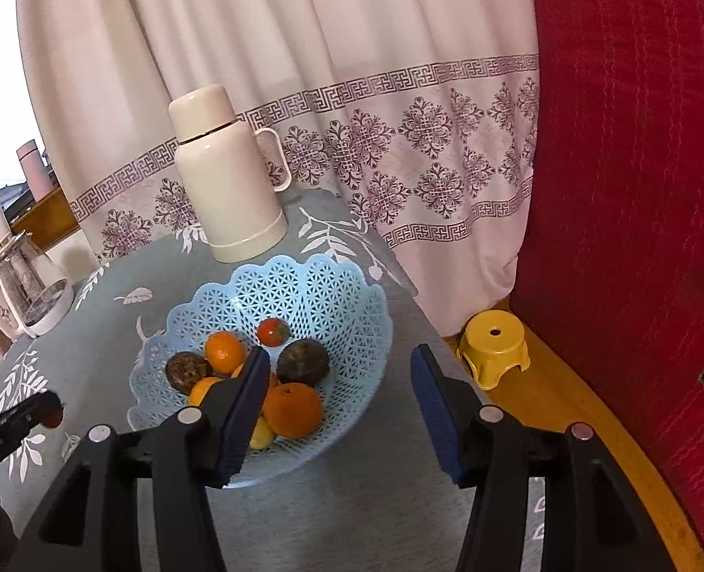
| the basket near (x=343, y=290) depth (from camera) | 0.27 m |
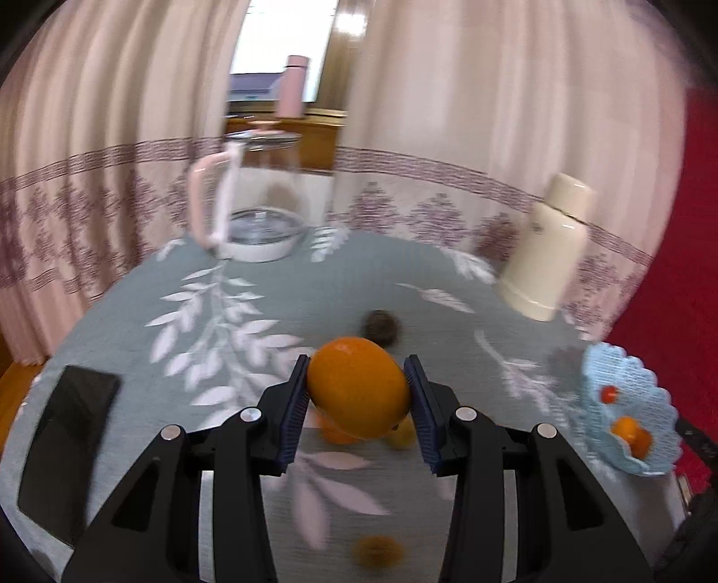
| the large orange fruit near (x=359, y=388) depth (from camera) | 0.09 m |
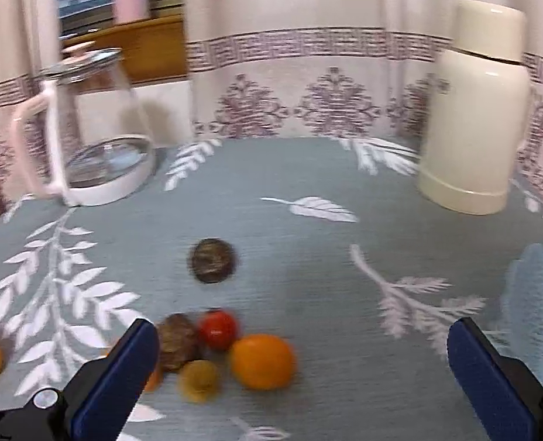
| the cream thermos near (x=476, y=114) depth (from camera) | 0.33 m |
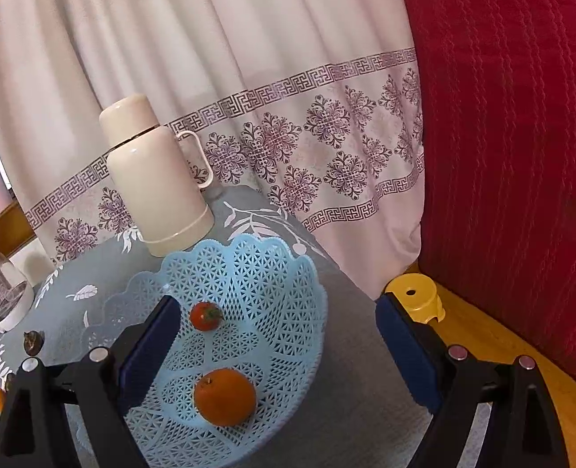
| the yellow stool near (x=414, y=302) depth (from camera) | 0.87 m |
